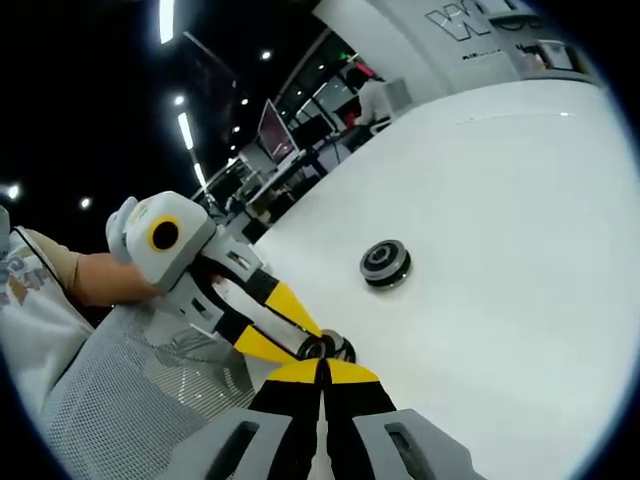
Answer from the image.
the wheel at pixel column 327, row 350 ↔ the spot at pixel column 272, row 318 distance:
13.5 centimeters
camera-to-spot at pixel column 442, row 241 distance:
16.6 centimeters
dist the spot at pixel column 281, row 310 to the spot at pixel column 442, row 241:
14.5 centimeters
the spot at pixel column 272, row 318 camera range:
25.1 centimeters
